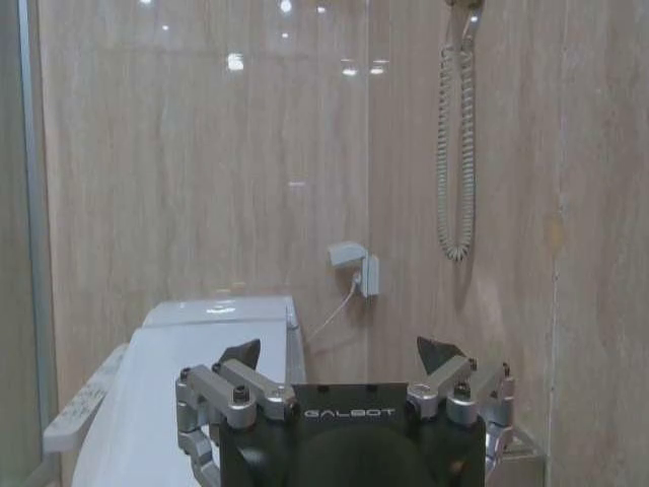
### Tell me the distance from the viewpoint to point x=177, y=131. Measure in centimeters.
109.0 centimeters.

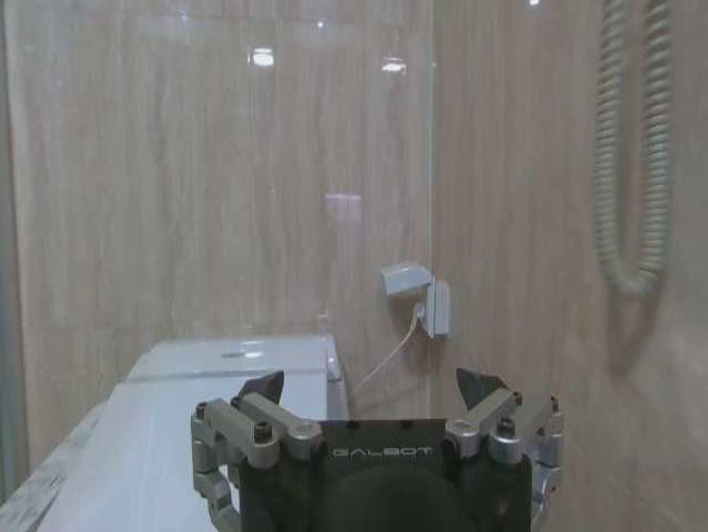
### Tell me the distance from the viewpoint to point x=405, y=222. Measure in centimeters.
99.3 centimeters.

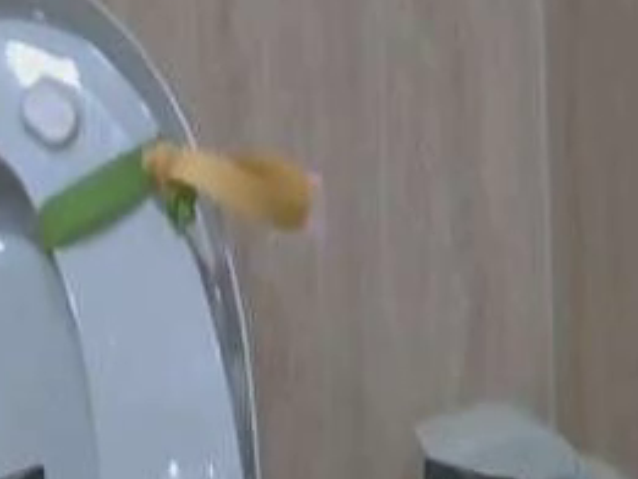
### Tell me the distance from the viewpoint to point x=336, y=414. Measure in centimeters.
77.9 centimeters.

